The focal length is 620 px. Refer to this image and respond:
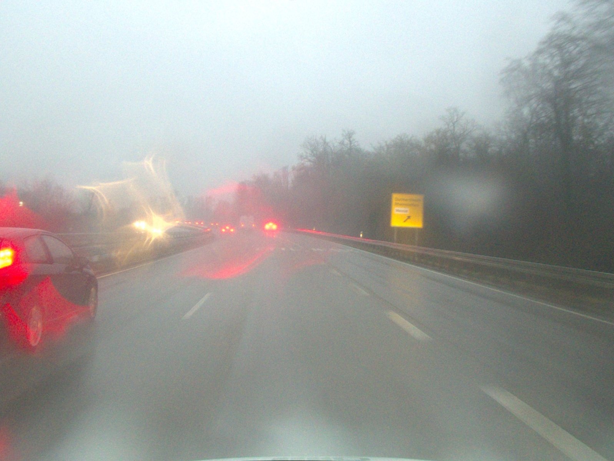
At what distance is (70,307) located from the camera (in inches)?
339

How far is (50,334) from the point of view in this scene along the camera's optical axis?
781 cm

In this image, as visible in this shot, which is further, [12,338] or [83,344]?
[83,344]

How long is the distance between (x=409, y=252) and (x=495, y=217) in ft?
44.6

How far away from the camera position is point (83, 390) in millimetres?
5734

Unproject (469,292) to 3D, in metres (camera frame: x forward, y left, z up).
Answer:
(42.97, -11.20, -4.08)

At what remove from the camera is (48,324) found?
7745mm

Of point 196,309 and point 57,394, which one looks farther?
point 196,309

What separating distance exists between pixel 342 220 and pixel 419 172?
247 inches

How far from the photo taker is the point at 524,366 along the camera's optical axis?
7187 millimetres

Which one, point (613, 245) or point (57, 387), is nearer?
point (57, 387)

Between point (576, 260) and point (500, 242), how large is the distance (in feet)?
24.2

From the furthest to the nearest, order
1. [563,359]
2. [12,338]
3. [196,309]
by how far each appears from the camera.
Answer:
[196,309] > [563,359] > [12,338]

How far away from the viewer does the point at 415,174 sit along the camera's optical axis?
43.7m

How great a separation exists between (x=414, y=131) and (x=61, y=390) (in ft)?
130

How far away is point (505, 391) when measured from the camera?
6041mm

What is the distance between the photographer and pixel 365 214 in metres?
44.2

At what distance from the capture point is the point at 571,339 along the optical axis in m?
9.28

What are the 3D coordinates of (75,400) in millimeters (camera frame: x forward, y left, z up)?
(5544, 2092, -1456)

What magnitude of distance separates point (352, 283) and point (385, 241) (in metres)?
3.64

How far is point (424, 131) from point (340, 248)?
31.9ft

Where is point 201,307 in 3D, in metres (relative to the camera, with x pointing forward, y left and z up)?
(11.95, 2.05, -1.42)

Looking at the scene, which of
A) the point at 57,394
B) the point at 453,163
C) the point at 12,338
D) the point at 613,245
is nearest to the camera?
the point at 57,394
